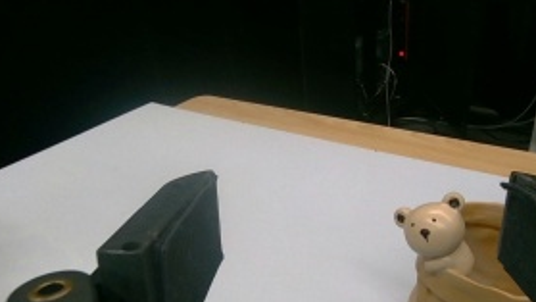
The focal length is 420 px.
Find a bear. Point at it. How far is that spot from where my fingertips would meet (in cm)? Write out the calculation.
Where the fingertips would meet: pixel (356, 207), depth ≈ 11.2 cm
Bear: pixel (433, 226), depth ≈ 18.7 cm
Ahead = object depth − fingertip depth = 18.7 − 11.2 = 7.5 cm
Right of the fingertips ≈ 4.0 cm
Down from the fingertips ≈ 1.3 cm
Total distance = √(ahead² + right² + down²) = √(7.5² + 4.0² + 1.3²) = 8.6 cm
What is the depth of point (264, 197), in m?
0.40
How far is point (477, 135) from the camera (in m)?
1.89
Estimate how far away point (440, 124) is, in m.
1.95
